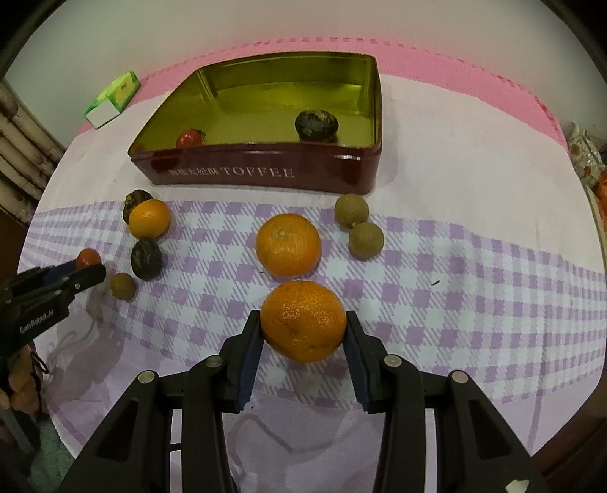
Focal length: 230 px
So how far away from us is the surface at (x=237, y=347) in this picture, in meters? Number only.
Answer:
0.085
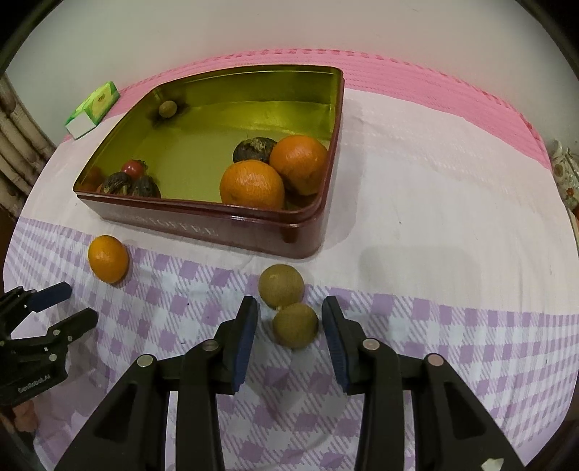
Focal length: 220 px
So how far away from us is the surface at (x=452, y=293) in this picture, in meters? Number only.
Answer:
0.120
